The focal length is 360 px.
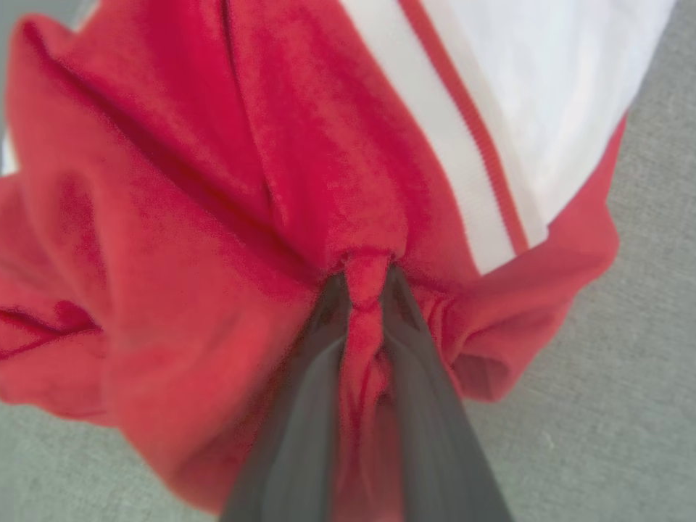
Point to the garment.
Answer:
(167, 218)

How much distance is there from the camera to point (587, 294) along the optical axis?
0.105 metres

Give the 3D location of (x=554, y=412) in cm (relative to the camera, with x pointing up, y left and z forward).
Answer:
(-5.0, -6.7, 10.9)

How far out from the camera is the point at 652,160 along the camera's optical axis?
0.331 ft

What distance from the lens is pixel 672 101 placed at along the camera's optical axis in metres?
0.099

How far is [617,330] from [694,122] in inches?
2.85

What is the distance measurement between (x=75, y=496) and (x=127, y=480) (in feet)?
0.083

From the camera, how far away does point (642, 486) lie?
10.9 centimetres

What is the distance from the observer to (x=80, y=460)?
133mm

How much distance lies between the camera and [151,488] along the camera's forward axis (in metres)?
0.130

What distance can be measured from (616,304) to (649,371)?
0.085ft

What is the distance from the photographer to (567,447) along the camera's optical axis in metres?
0.110

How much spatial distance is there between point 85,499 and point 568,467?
171 millimetres

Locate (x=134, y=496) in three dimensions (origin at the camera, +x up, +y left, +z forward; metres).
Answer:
(-0.084, 0.076, 0.131)

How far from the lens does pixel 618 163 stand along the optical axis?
0.334 ft
